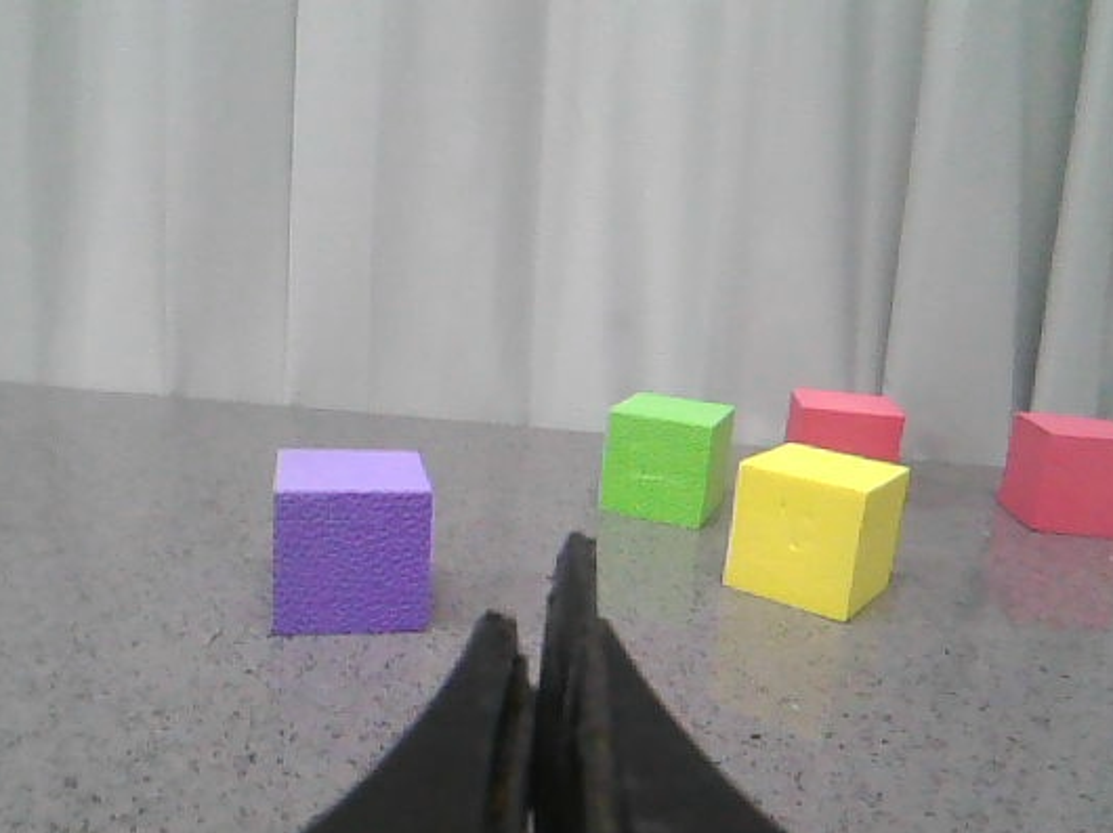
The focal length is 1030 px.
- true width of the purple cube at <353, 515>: 5.9 cm.
